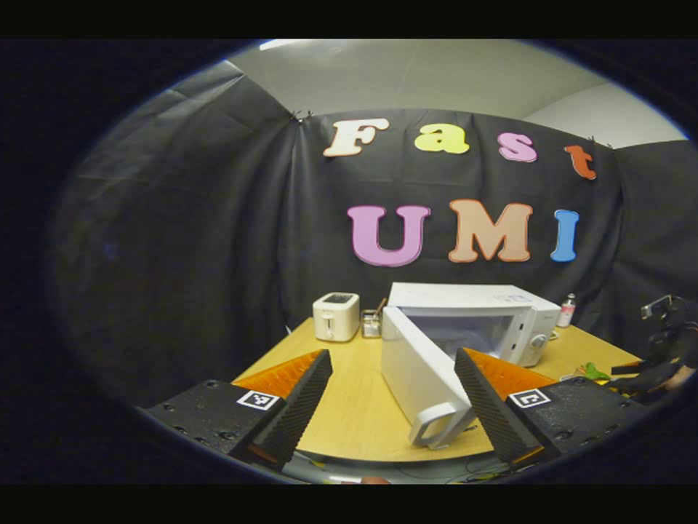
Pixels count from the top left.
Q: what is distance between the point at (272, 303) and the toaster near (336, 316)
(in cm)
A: About 40.2 cm.
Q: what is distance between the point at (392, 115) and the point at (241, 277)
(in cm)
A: About 97.4 cm.
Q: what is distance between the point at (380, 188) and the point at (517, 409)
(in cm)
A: About 90.2 cm.
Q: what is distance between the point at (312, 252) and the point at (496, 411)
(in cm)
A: About 92.9 cm.
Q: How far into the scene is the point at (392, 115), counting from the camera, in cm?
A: It's 81.3 cm away.
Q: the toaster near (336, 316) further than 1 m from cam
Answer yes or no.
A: No
